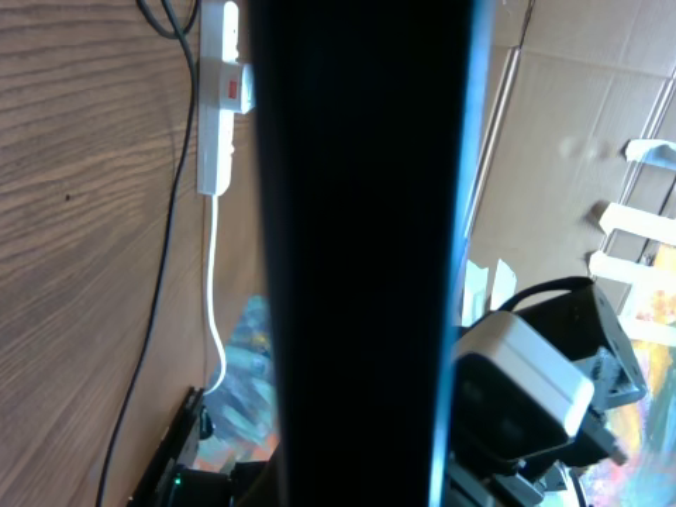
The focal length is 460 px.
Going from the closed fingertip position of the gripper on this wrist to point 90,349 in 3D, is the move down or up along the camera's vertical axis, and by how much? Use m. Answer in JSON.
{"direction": "down", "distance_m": 0.038}

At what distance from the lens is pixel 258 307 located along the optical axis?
1.089m

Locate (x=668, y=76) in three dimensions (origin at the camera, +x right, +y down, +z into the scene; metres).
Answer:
(0.623, -0.334, 0.824)

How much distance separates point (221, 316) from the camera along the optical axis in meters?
0.759

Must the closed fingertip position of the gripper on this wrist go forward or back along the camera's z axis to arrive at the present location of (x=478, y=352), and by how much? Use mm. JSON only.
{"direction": "forward", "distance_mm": 52}

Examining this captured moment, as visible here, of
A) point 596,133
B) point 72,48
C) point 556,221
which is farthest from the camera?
point 556,221

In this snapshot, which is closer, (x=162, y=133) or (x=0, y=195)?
(x=0, y=195)

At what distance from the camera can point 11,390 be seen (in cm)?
26.9

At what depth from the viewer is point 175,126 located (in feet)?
1.449

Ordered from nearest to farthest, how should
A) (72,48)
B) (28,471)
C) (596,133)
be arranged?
1. (72,48)
2. (28,471)
3. (596,133)

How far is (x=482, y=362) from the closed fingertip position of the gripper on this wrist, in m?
0.067

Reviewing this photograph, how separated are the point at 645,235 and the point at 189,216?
943mm

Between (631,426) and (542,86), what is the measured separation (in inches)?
37.19

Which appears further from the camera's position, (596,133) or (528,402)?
(596,133)

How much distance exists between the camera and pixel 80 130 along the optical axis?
294 mm

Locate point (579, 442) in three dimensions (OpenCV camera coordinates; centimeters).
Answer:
(7.9, 6.2, 14.4)

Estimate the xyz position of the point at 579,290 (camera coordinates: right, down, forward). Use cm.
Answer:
(12.5, 1.9, 23.0)

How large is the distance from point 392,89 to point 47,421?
1.150 ft

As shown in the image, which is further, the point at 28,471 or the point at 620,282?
the point at 620,282

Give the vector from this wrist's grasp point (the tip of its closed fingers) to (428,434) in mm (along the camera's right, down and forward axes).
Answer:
(9, -8, -29)

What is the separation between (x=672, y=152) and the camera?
88.0 cm

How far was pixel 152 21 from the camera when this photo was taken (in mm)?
362

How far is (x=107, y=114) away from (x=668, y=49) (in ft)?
3.113

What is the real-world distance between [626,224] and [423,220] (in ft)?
3.558

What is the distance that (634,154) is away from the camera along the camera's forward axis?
88.7cm

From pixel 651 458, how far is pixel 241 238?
1.286 m

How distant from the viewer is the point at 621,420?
118.0 centimetres
